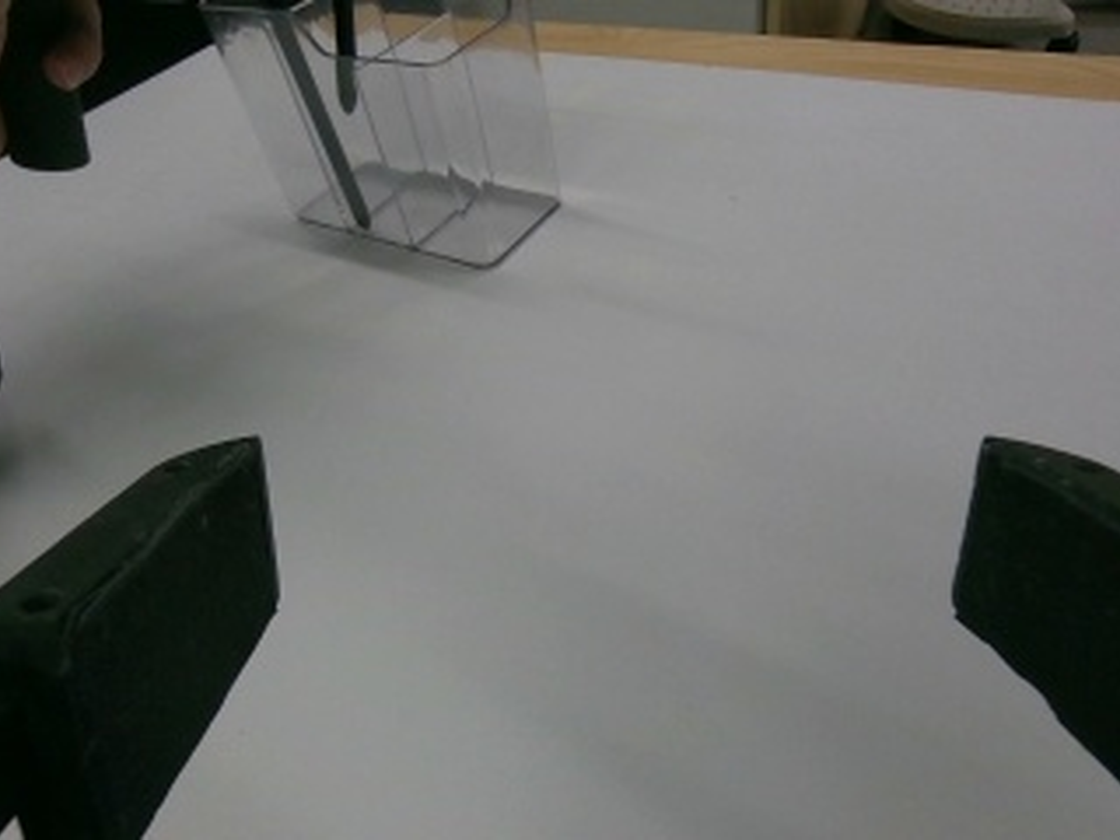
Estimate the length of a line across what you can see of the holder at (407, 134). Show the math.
True size ≈ 13.1 cm
Edges: (260, 134), (551, 134)
Apparent size = 551 − 260 = 291 px
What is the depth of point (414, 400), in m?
0.269
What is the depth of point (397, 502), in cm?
23.8
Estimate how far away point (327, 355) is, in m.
0.295
